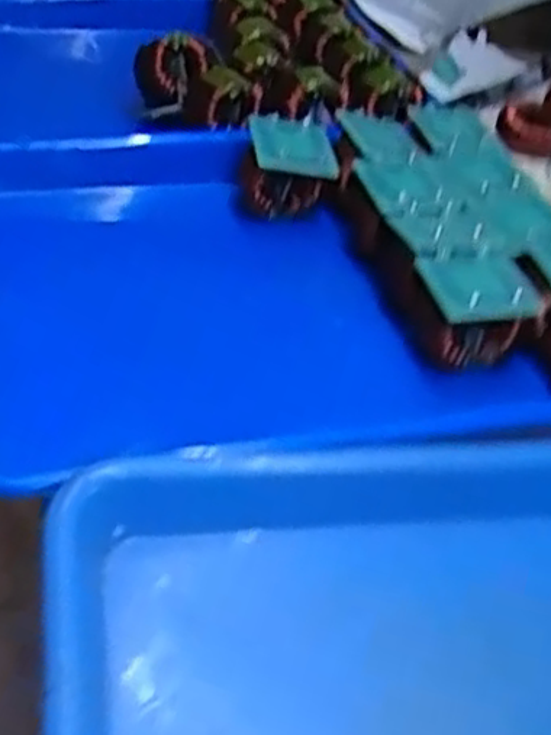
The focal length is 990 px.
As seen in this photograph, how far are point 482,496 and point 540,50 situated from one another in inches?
21.11

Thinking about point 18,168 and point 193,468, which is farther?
point 18,168

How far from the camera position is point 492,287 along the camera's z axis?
17.99 inches

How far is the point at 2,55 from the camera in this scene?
2.423 ft

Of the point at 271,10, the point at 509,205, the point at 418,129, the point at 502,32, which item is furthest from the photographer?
the point at 502,32

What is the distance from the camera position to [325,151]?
0.547m

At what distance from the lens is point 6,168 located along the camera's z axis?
53.8cm

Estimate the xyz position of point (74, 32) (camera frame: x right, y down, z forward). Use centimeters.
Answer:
(-15.6, -25.9, 74.4)

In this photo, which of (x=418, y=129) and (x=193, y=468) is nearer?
(x=193, y=468)

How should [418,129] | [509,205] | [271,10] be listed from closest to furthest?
[509,205] < [418,129] < [271,10]

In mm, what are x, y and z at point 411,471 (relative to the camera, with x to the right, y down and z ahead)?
(52, 39, 385)

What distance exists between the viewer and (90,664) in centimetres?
31.5

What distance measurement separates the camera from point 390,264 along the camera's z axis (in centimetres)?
53.9

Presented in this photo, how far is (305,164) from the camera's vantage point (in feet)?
1.784

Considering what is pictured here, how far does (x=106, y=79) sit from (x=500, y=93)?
0.297 meters

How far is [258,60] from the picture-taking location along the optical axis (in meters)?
0.638

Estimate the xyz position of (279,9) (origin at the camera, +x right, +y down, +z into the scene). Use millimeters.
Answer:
(3, -272, 729)

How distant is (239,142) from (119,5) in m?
0.269

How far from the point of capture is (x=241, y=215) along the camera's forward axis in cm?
56.7

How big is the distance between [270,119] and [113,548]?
0.282m

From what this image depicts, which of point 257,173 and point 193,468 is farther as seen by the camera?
point 257,173

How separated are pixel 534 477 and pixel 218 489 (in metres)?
0.125

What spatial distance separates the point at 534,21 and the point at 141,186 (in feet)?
1.339
